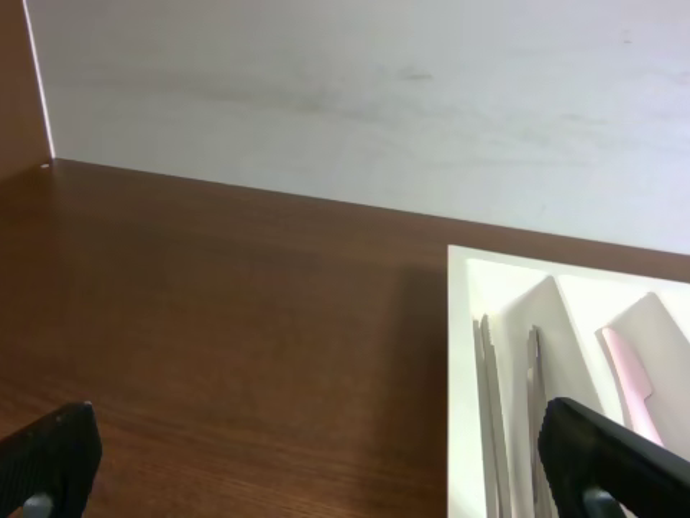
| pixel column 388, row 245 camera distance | 531 mm |
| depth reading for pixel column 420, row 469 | 284 mm |
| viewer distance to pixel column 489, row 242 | 563 mm |
